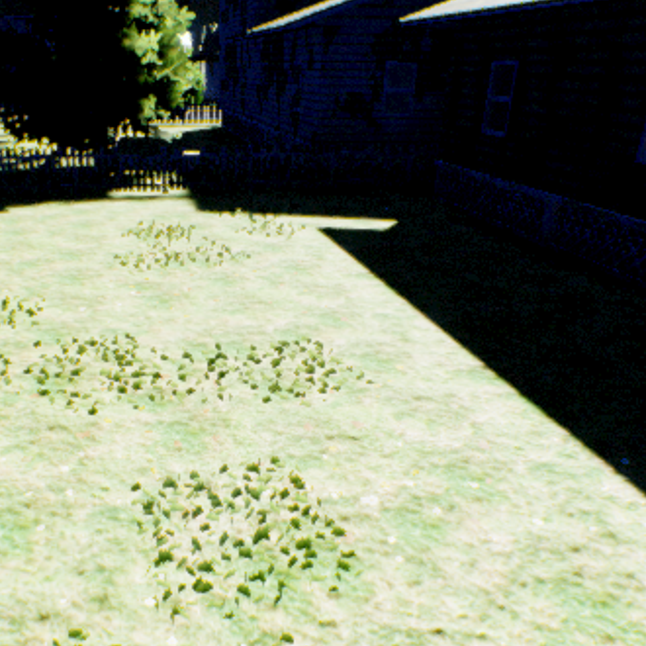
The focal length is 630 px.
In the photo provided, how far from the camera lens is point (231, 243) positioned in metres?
13.1

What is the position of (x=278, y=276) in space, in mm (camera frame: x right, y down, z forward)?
(-862, -794, 11185)

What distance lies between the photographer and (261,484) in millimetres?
5461

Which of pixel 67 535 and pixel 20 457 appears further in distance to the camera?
pixel 20 457

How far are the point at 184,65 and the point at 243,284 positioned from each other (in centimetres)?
1325

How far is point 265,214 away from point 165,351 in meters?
8.49

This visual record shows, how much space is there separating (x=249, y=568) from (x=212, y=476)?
1141 millimetres

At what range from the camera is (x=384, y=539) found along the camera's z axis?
16.4ft

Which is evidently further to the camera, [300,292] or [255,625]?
[300,292]

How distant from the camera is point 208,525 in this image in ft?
16.0

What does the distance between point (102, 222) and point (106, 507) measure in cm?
1077

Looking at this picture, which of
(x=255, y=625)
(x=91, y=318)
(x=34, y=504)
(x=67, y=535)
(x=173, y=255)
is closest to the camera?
(x=255, y=625)

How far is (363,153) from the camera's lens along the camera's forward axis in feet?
63.9

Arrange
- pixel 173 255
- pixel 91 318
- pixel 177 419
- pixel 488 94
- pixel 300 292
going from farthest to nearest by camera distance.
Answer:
1. pixel 488 94
2. pixel 173 255
3. pixel 300 292
4. pixel 91 318
5. pixel 177 419

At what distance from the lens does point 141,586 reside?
4.27 m

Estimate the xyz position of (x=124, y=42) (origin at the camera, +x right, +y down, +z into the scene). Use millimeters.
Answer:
(-6036, -8347, 18441)

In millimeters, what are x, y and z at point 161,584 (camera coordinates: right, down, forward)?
(-1172, 1877, 4278)

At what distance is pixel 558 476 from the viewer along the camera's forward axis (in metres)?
6.06

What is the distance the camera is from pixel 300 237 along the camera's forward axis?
13.9 m

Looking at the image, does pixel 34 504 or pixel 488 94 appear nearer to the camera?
pixel 34 504

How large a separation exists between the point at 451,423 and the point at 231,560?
121 inches

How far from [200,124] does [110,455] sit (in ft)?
121

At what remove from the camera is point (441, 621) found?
430 cm
